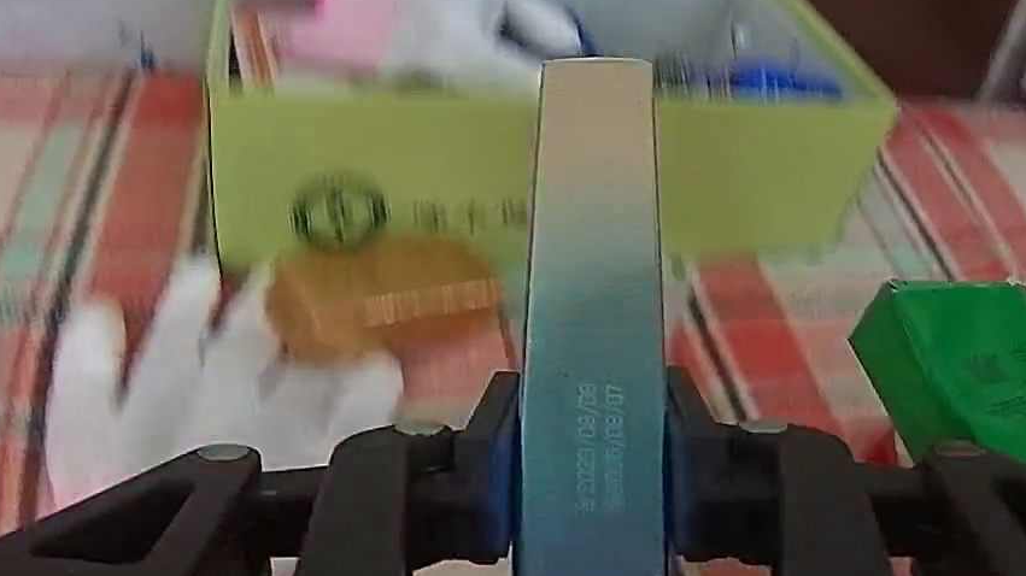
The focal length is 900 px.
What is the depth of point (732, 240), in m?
0.395
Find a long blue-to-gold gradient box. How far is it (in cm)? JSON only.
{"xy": [587, 559], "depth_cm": 11.2}
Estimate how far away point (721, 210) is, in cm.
37.9
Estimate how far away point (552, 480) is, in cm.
12.0
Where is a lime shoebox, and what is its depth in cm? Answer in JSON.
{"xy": [305, 168], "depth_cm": 30.1}
